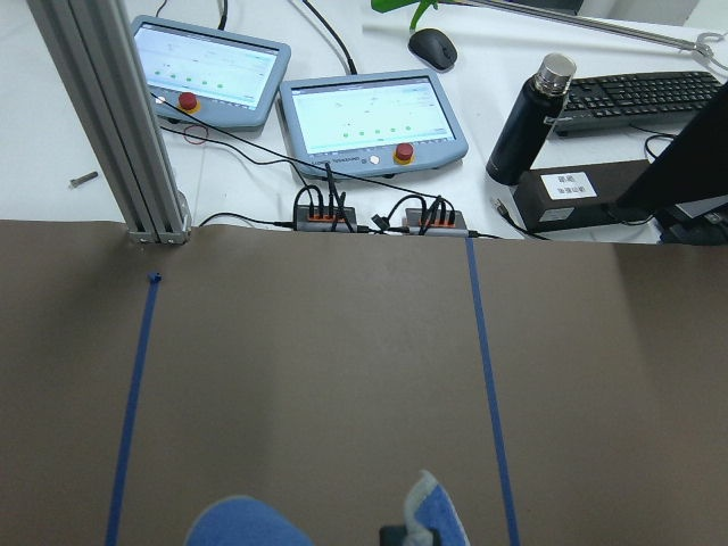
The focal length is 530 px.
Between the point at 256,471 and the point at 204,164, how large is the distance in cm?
53.5

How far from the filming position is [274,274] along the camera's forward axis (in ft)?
2.184

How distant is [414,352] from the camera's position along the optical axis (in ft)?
2.071

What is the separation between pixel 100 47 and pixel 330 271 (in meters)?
0.357

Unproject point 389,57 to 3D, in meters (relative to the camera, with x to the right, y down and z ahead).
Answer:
(0.049, -0.433, 1.065)

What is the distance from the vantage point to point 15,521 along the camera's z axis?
0.500m

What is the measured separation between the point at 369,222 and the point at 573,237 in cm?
32.0

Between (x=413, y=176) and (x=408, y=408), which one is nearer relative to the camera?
(x=408, y=408)

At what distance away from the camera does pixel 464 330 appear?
25.69 inches

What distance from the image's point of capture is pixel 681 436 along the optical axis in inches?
24.01

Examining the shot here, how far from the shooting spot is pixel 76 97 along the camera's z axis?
0.458 metres

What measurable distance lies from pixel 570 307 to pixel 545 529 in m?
0.274

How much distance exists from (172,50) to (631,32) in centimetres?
92.8

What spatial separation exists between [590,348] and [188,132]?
70.3cm

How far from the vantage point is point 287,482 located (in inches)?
21.35

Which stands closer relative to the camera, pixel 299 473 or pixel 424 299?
pixel 299 473

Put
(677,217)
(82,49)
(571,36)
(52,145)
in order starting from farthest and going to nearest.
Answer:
(571,36) → (52,145) → (677,217) → (82,49)

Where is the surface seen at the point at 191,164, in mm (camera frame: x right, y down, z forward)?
(-291, -179, 880)

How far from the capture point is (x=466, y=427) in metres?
0.590

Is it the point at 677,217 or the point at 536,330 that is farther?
the point at 677,217

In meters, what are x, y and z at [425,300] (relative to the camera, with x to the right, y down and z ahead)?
(0.077, 0.038, 0.669)

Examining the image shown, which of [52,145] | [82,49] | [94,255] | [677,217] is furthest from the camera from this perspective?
[52,145]

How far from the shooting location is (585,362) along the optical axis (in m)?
0.647
